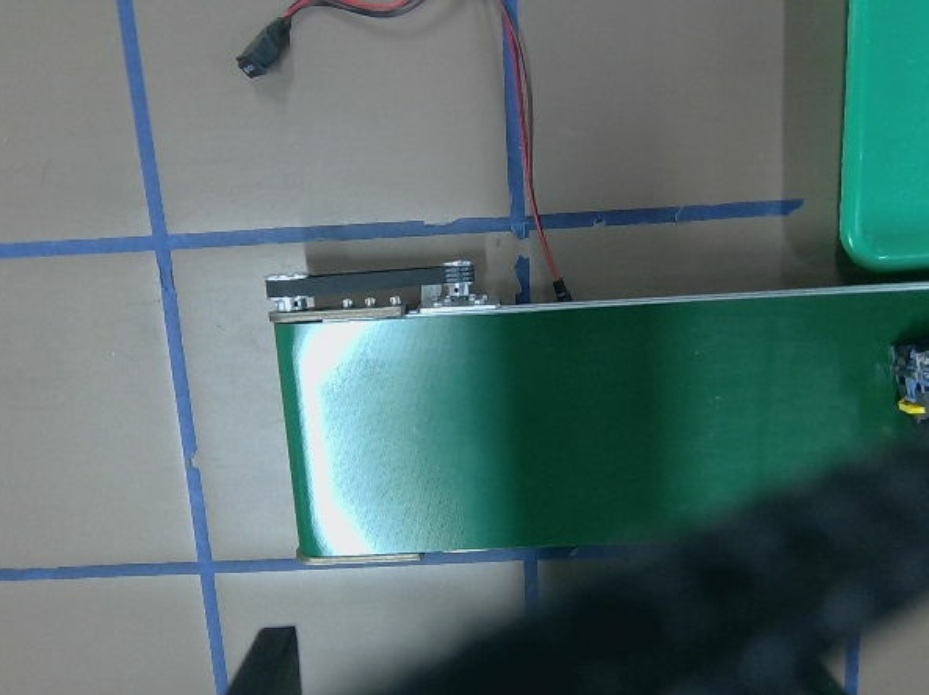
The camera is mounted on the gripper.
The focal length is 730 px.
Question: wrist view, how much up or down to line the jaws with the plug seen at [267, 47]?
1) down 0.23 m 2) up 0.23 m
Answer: 2

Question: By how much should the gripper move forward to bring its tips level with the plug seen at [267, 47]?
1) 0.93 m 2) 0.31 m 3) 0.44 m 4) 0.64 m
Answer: 2

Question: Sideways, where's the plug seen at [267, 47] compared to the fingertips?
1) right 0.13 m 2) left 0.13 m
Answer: 2

